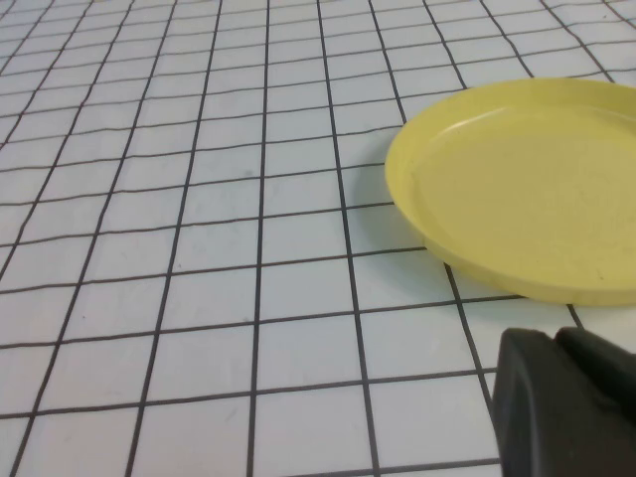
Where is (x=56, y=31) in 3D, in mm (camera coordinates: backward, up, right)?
(-615, 219, -262)

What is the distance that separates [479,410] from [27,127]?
1.307ft

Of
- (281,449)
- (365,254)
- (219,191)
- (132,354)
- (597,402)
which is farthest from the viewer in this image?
(219,191)

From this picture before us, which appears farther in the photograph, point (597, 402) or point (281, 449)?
point (281, 449)

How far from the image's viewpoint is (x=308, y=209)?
35.1 centimetres

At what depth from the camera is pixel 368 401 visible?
251 millimetres

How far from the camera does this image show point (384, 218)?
336 mm

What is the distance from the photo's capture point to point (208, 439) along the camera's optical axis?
247mm

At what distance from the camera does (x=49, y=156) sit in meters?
0.43

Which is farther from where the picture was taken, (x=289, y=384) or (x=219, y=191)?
(x=219, y=191)

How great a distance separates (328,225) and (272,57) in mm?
229

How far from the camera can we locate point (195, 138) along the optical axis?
427 mm

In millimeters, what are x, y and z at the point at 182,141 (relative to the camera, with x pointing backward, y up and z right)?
(-425, 74, -93)

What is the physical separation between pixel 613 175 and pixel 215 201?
0.751 ft

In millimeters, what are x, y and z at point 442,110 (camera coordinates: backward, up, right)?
(-378, 85, 81)

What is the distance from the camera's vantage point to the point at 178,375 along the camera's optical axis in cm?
27.4

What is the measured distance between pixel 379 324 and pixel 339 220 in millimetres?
80

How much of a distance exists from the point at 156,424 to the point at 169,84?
1.046 feet

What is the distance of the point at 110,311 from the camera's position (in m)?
0.31

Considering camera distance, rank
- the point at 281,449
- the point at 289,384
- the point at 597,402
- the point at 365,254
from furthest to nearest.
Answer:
the point at 365,254 → the point at 289,384 → the point at 281,449 → the point at 597,402

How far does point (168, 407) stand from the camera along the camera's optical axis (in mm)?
262

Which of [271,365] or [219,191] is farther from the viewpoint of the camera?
[219,191]

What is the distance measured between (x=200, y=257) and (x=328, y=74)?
8.40 inches
